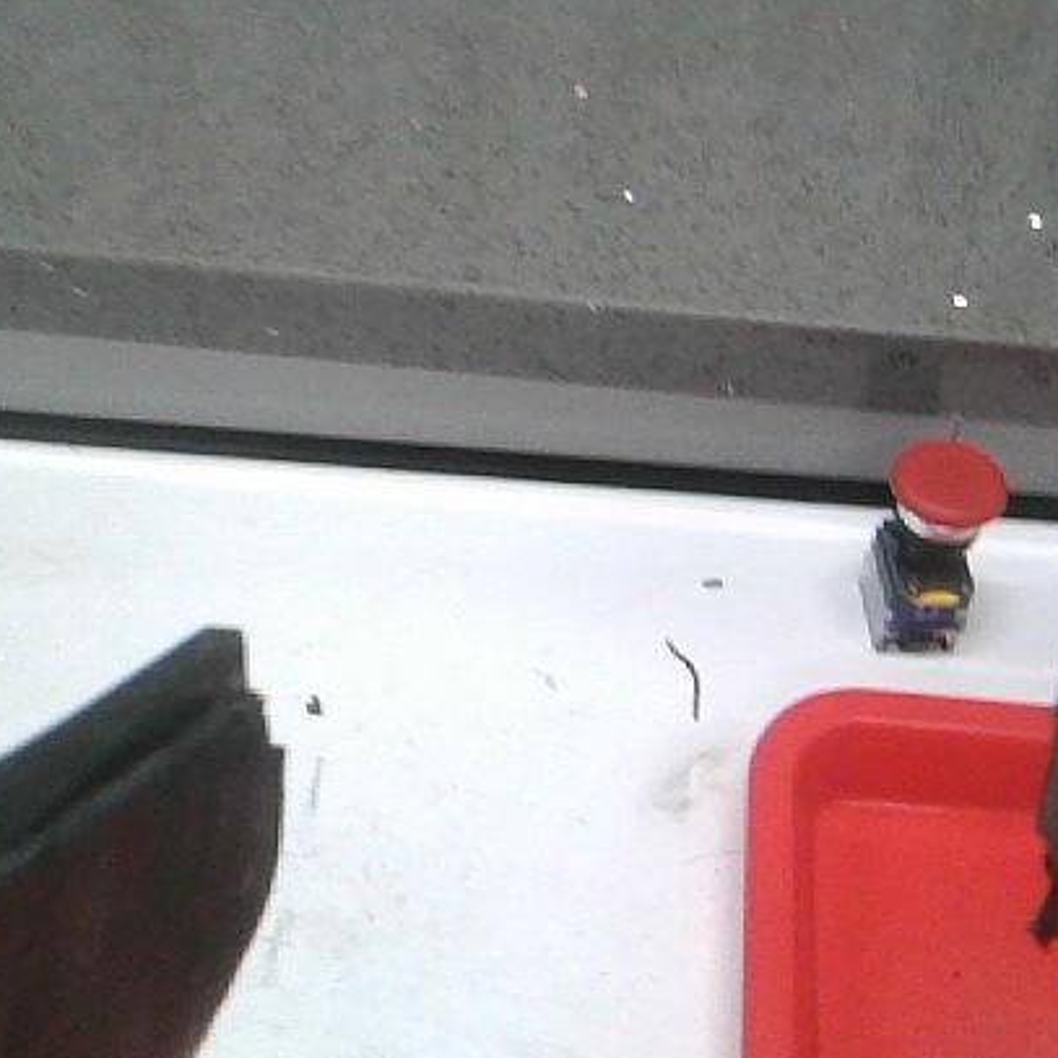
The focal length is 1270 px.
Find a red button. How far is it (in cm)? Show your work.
Pixel: (947, 482)
Opposite edges: (892, 484), (1004, 484)
Span in pixels = 1004 − 892 = 112 px
Physical span ≈ 3.7 cm
Depth = focal length × physical span / span in pixels = 1270 × 3.7 / 112 = 42.0 cm
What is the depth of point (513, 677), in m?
0.444
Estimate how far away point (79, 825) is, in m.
0.078
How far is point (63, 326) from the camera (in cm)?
47.3
